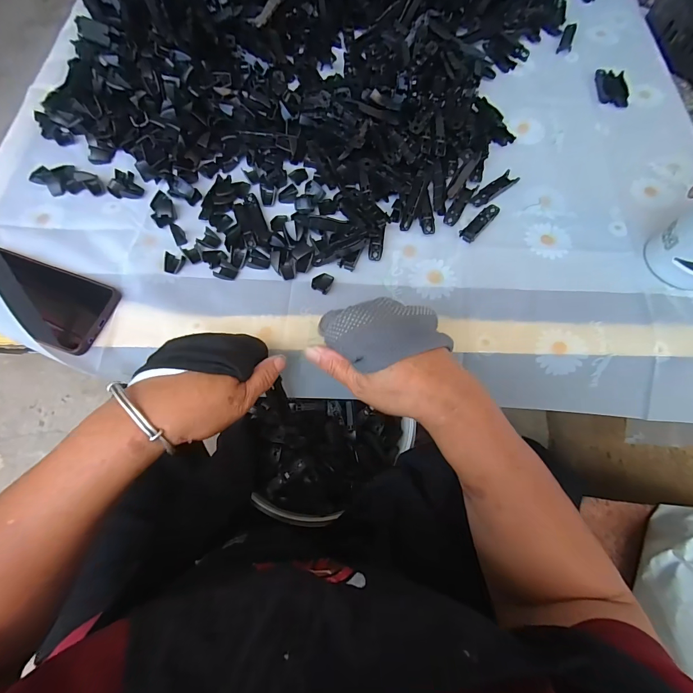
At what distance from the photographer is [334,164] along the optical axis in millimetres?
417

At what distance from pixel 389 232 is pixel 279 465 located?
36.4cm

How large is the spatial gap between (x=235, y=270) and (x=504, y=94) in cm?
42.7

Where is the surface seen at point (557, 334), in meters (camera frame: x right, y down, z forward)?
(0.208, -0.012, 0.349)

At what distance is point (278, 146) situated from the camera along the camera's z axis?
42.6 cm

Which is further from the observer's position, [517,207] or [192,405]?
[517,207]

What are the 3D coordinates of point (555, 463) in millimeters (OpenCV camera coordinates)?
(468, 263, 795)

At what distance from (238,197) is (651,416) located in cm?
49.3

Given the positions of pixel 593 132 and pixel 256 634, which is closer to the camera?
pixel 256 634

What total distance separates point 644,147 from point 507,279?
27.0cm

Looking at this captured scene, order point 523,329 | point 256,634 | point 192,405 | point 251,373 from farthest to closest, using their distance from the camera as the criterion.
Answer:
point 523,329
point 251,373
point 192,405
point 256,634

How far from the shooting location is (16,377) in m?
0.797

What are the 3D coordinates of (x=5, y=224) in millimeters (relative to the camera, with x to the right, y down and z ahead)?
(-391, -140, 406)

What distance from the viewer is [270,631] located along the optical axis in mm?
195

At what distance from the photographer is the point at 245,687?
0.168m

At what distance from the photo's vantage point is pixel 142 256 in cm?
38.7

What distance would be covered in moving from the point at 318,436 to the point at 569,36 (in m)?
0.678

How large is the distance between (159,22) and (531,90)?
49.7cm

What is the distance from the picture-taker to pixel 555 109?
1.521 feet

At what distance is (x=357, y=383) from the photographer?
0.276 metres

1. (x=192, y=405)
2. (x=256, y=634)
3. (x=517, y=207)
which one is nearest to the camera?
(x=256, y=634)

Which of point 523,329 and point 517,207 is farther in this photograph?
point 517,207

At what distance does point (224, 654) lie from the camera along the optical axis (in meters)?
0.182
